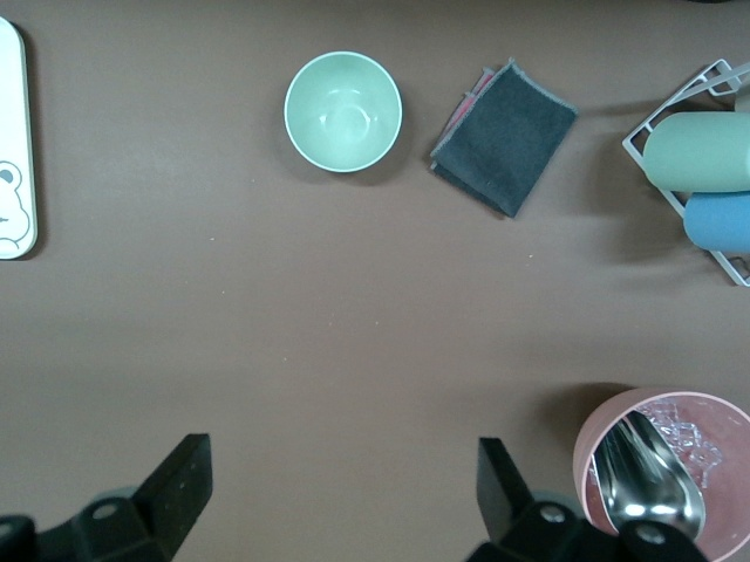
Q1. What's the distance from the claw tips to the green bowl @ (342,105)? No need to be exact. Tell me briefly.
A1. Around 424 millimetres, I'd say.

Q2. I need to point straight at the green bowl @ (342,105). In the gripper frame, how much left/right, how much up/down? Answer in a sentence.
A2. Go 25 millimetres to the left and 215 millimetres up.

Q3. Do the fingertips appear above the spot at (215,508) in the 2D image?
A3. Yes.

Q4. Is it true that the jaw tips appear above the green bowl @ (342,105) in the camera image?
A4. No.

